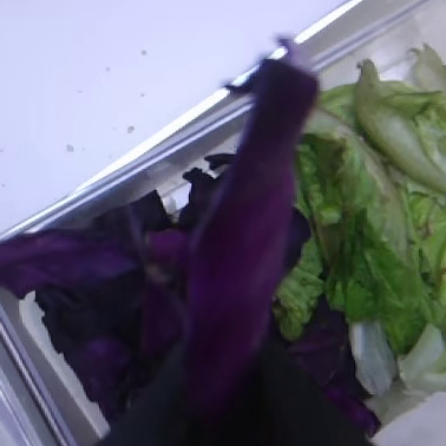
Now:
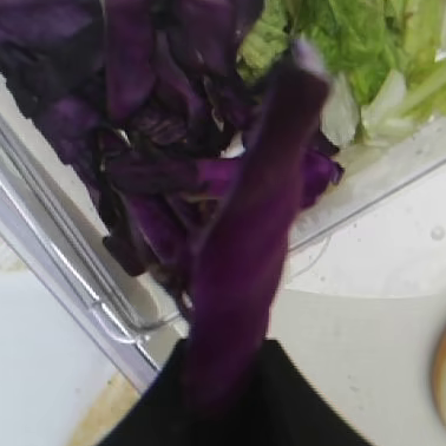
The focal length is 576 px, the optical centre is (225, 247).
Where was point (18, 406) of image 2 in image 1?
out of view
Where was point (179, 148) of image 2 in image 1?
hidden
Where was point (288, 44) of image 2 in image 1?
[323, 290]
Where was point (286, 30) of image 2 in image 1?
[321, 277]
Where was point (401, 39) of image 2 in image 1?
[437, 292]
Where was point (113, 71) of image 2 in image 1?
[150, 312]
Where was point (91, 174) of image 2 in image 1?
[116, 413]
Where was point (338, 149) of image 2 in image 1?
[373, 396]
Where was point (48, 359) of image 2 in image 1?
out of view
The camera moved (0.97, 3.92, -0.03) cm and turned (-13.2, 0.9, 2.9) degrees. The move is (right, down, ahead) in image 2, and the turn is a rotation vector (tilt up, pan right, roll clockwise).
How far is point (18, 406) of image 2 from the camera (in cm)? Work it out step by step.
Match in image 1: out of view, so can't triangulate
Depth ≈ 27.1 cm
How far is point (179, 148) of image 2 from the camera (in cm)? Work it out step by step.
Match in image 1: hidden, so can't triangulate
Depth ≈ 21.9 cm
